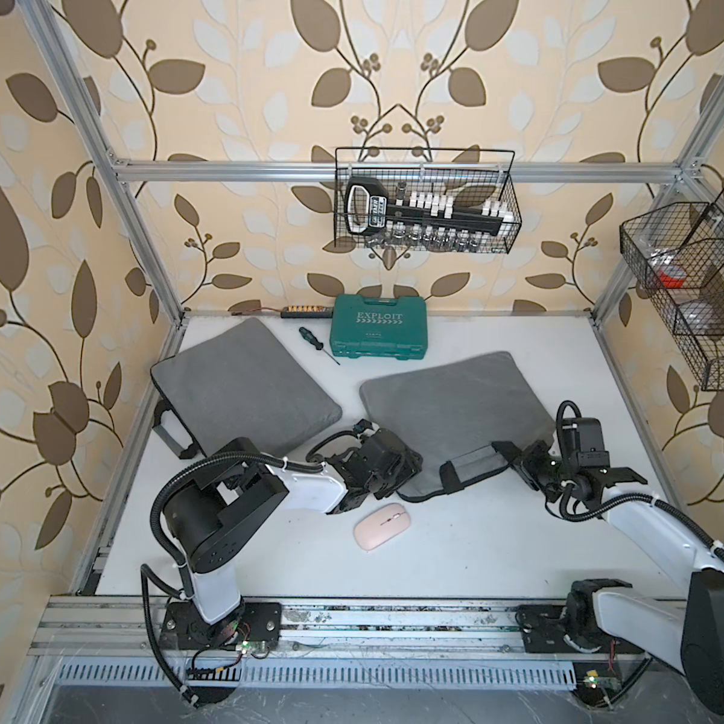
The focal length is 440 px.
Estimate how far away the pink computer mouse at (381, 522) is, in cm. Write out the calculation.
Endpoints: (353, 537), (409, 508)
Real size ≈ 12.2 cm
Size in the image = sqrt((409 - 353)^2 + (537 - 508)^2) = 63 px
Distance from the camera = focal length * real size / size in the image = 440 * 12.2 / 63 = 85.2 cm
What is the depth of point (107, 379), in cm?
96.4
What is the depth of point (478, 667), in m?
0.722
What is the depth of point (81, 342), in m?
0.876
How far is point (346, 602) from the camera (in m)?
0.782
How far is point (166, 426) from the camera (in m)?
1.019
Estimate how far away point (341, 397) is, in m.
1.057
